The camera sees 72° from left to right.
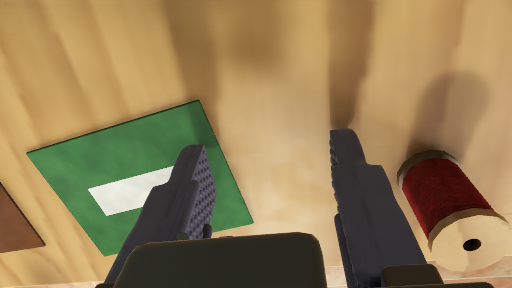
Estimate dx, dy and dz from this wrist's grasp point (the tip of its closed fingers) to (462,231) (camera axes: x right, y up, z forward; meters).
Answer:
(0.074, -0.025, -0.022)

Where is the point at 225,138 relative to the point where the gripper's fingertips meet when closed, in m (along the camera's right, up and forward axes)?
(-0.021, 0.011, 0.018)

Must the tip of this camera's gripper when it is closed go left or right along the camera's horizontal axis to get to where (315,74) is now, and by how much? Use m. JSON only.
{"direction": "right", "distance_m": 0.020}

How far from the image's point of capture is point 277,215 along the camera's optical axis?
0.653 ft

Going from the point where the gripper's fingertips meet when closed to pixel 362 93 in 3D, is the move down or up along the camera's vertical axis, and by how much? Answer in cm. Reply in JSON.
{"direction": "up", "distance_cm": 3.2}

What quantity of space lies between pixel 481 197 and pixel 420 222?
2.6cm

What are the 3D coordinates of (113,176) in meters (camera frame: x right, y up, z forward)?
(-0.077, -0.017, 0.189)

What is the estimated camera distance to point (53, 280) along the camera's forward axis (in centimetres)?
23.8

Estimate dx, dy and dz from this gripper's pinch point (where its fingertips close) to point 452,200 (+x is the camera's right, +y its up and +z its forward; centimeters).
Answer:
(7.4, -1.4, -1.5)

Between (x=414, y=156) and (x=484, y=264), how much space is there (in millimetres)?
55

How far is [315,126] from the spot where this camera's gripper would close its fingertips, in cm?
3.1

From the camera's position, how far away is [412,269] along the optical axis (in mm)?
80

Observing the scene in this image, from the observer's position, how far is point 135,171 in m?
0.19

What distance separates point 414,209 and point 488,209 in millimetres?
32

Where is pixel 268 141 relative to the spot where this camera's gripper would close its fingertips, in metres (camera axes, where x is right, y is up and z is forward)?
(0.000, 0.010, 0.017)

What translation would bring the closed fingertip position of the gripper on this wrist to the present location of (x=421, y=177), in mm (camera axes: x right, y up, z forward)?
(71, -7, 5)

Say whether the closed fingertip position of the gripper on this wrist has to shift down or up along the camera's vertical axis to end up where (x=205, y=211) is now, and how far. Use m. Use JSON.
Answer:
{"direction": "down", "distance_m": 0.019}

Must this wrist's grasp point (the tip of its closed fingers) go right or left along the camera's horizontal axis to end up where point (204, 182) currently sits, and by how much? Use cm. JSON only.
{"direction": "left", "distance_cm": 2.8}

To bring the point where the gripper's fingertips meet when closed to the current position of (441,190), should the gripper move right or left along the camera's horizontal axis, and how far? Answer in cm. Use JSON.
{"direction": "right", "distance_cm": 7.3}

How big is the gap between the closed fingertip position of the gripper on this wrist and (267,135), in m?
0.02
